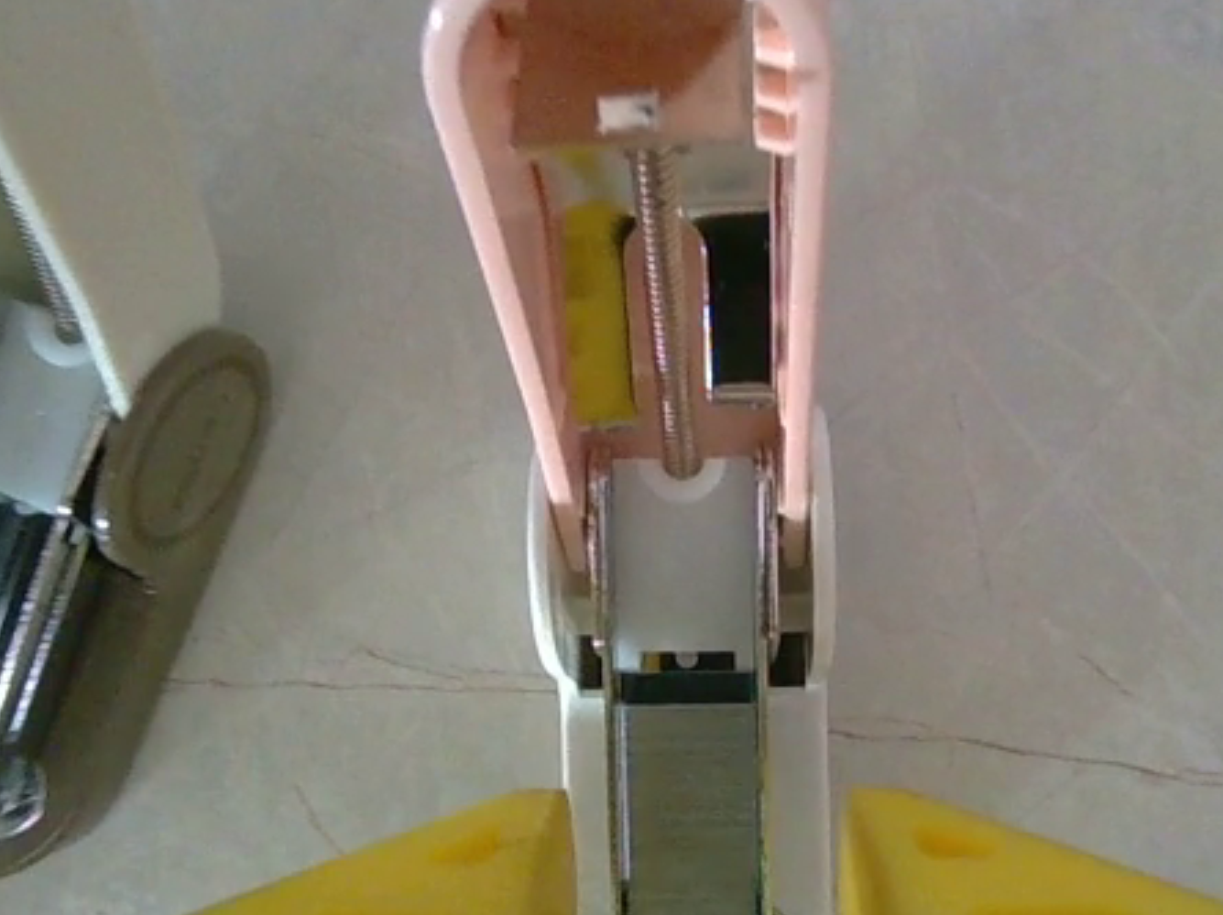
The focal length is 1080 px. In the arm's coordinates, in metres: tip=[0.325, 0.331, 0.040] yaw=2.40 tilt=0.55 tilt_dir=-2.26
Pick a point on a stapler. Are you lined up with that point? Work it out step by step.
Stapler: at (67, 402)
Spot straight below the gripper: (704, 825)
Offset right in the picture ≈ -0.060 m
Offset up in the picture ≈ 0.040 m
Picture right, in the arm's axes = (cos(yaw), sin(yaw)) = (cos(2.40), sin(2.40)) = (-0.737, 0.675)
Picture up, in the arm's axes = (-sin(yaw), cos(yaw)) = (-0.675, -0.737)
Move = offset right × picture right + offset up × picture up = -0.060 × (-0.737, 0.675) + 0.040 × (-0.675, -0.737) = (0.017, -0.070) m
New position = tip + move = (0.325, 0.331) + (0.017, -0.070) = (0.342, 0.261) m
Distance to move = √(0.017² + (-0.070)²) = 0.072 m
Lined up (within 0.02 m)? 0.072 ≥ 0.02, so no
